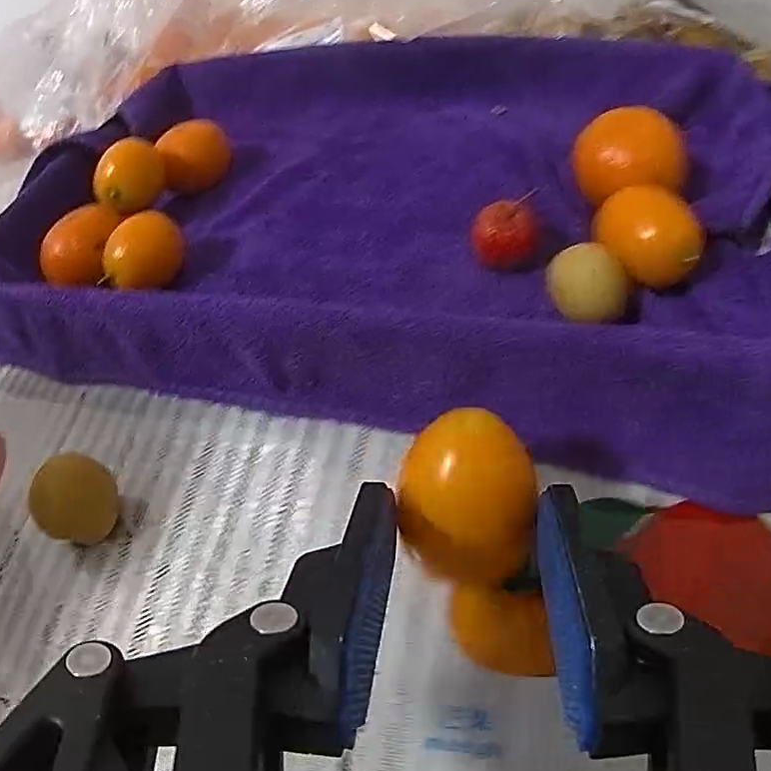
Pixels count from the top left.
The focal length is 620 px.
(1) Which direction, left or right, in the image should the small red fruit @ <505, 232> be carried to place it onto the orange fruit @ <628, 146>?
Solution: right
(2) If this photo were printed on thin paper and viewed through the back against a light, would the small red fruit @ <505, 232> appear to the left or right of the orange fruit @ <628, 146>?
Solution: right
